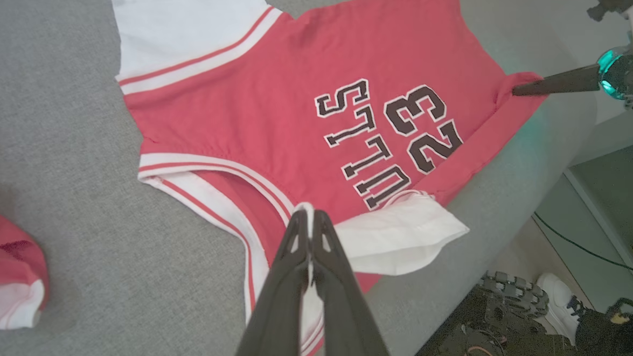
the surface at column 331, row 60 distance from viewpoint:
27.5 centimeters
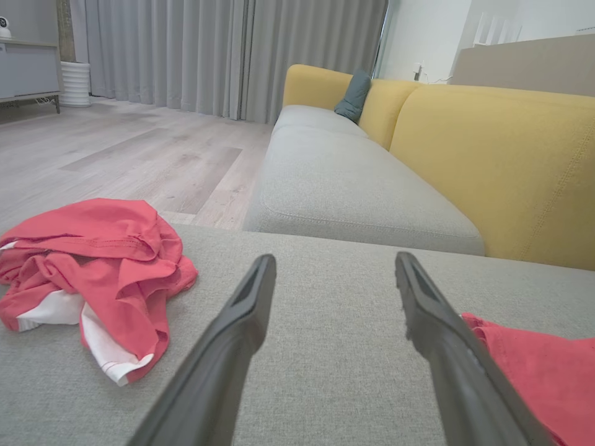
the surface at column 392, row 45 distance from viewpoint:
286.9 centimeters
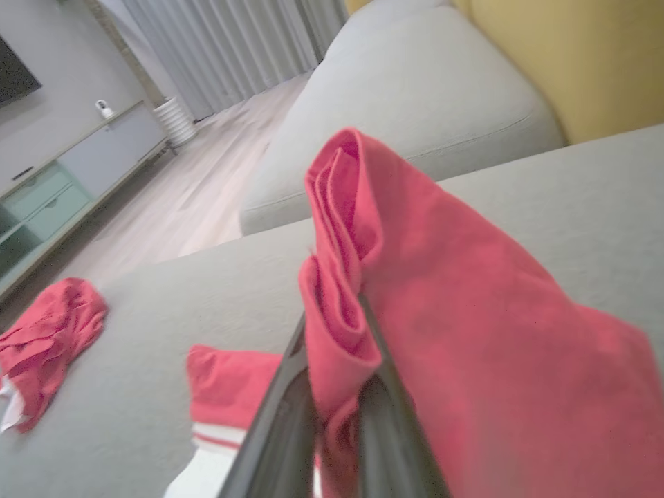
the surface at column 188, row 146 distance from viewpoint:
316.7 centimeters
